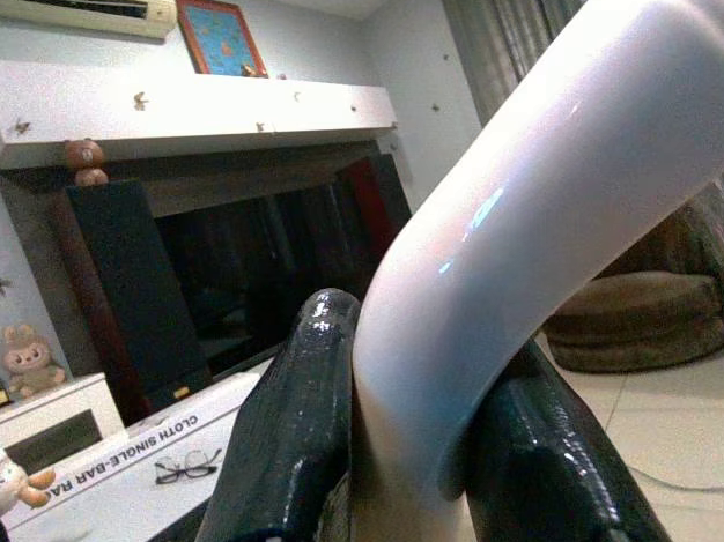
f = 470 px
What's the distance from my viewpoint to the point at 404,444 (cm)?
6.6 centimeters.
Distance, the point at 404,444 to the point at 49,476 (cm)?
89.1 centimeters.
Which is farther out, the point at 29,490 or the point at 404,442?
The point at 29,490.
